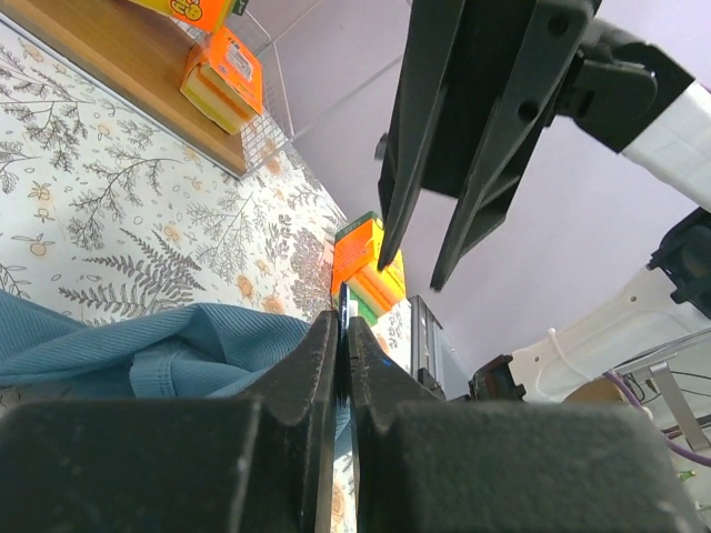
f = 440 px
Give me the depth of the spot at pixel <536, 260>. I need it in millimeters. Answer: 758
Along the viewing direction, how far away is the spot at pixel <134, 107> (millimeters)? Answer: 382
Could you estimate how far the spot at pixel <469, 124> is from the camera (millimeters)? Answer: 213
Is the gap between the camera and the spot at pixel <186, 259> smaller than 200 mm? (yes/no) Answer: no
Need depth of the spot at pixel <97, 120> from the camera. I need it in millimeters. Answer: 339
